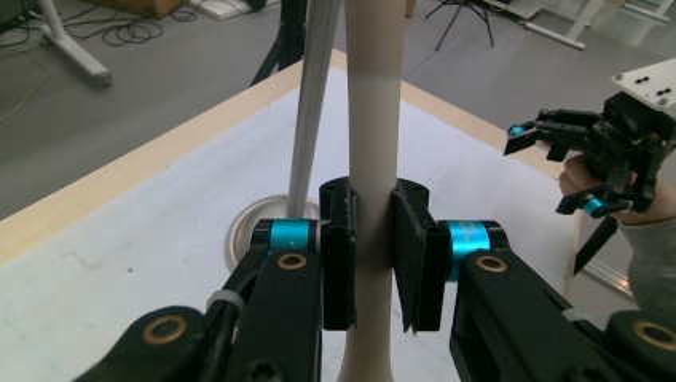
Input: What is the depth value of the spot at pixel (442, 365) in m?
Output: 0.347 m
Input: I wonder if the spot at pixel (136, 196) is further away from the camera than the spot at pixel (125, 107).
Output: nope
Input: How much distance separates the camera from the spot at pixel (96, 64) in m?
Output: 1.498 m
Input: Would you say the spot at pixel (415, 279) is behind the spot at pixel (231, 124), depth-wise, from the camera's view?
Output: nope
Input: Compute the depth of the spot at pixel (455, 266) in camera coordinates. In m, please.
Output: 0.077 m
Input: What's the straight distance from the spot at pixel (231, 124) over to the spot at pixel (455, 266) in m?
Output: 0.522 m
